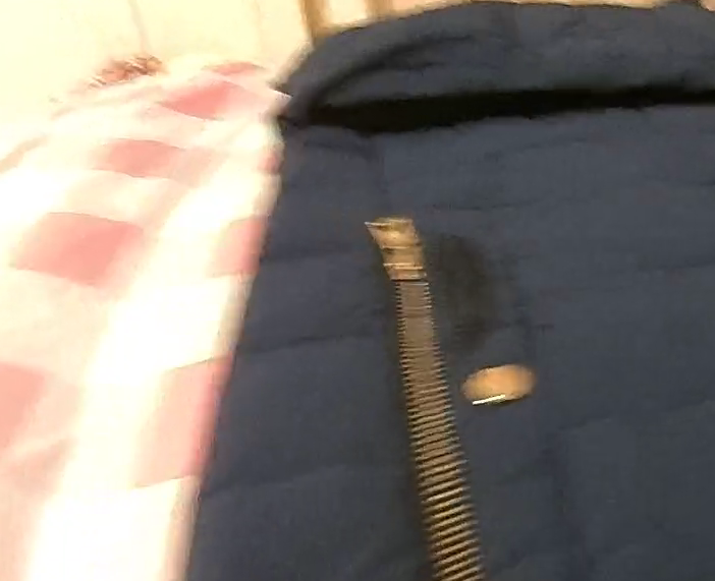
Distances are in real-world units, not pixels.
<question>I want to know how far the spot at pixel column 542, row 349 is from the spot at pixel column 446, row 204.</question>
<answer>3.7 inches</answer>
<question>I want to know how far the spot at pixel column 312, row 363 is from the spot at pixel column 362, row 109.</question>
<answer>7.5 inches</answer>
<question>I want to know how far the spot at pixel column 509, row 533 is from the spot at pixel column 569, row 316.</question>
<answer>2.8 inches</answer>
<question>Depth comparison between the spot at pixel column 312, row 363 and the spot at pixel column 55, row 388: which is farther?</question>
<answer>the spot at pixel column 55, row 388</answer>
